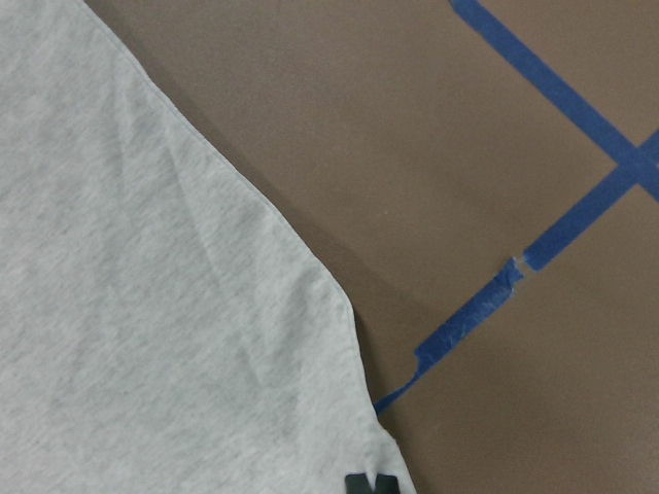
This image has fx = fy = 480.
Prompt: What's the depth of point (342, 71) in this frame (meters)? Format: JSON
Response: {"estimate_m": 0.216}

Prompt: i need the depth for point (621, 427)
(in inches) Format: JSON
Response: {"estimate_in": 7.3}

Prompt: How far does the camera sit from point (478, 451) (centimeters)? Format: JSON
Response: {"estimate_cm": 19.3}

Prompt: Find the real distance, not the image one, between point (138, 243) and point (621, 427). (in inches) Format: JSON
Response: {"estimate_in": 8.6}

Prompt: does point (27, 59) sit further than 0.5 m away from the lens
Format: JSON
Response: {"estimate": false}

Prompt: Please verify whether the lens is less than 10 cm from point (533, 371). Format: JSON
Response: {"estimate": false}

